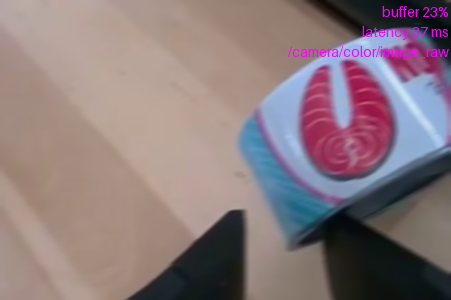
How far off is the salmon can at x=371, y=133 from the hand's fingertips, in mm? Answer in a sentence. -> The salmon can at x=371, y=133 lies roughly 36 millimetres from the fingertips.
